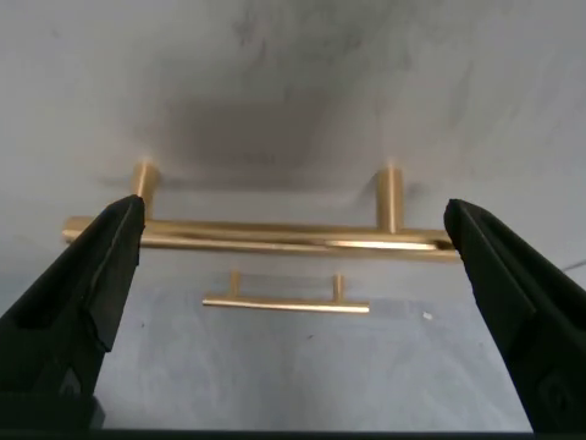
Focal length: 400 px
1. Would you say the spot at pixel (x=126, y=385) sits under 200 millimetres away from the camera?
no
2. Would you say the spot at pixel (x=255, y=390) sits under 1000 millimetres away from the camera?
yes
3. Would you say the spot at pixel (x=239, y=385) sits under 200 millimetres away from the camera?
no
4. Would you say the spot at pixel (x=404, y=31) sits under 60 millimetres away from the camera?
no
